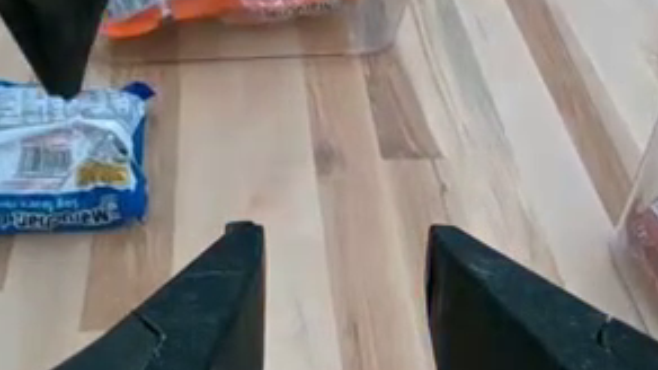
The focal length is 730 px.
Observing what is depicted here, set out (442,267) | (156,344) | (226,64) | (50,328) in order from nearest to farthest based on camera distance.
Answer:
1. (156,344)
2. (442,267)
3. (50,328)
4. (226,64)

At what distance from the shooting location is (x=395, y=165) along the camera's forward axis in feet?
1.610

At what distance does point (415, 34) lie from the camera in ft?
1.934

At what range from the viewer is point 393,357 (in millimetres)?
396

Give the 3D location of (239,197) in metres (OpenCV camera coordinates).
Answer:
(-0.058, 0.007, 0.464)

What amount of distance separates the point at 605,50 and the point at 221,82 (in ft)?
1.006

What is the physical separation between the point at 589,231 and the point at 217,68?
28.5 centimetres

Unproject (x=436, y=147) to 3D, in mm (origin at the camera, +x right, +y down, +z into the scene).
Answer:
(72, -26, 504)

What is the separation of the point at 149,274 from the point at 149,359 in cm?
36.6

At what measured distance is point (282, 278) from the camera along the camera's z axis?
42.6 cm

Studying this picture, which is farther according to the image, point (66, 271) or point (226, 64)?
point (226, 64)

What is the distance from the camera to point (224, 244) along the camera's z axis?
0.313ft

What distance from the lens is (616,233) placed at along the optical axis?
456 mm

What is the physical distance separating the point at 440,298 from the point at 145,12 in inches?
18.51

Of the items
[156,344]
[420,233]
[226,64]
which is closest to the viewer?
[156,344]

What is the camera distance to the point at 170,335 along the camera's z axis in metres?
0.070

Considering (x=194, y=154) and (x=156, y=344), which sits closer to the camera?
(x=156, y=344)

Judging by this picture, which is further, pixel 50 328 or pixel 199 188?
pixel 199 188

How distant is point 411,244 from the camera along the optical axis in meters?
0.448

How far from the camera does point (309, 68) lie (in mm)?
555

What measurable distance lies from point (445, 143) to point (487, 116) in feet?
0.149

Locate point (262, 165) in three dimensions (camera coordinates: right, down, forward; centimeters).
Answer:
(-4.5, -1.3, 48.3)

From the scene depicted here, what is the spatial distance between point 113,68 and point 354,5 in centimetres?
18.9
